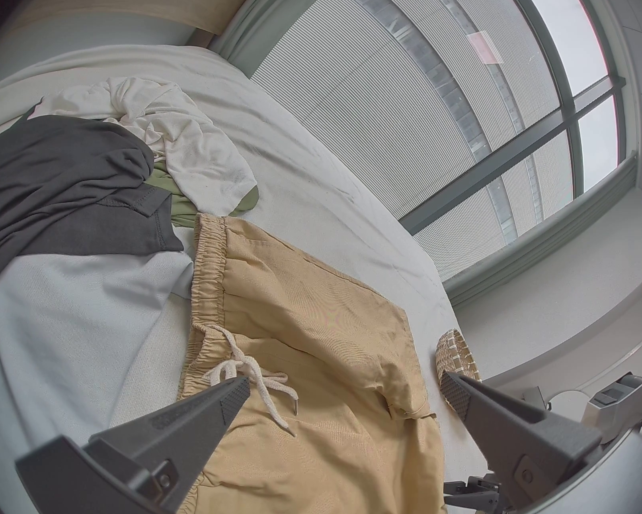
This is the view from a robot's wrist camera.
| point 423,414 compared to point 487,112, nearer | point 423,414 |
| point 313,201 compared to point 256,316, nearer | point 256,316 |
| point 194,154 compared to point 235,320, nearer | point 235,320 |
| straight-line distance point 194,154 to point 423,414 | 52.0 centimeters |
| measured depth of point 404,406 | 23.9 centimeters |
| straight-line distance point 487,112 to point 256,316 | 159.0 centimeters |
| Euclidean distance point 313,201 to point 235,320 | 36.2 centimeters |
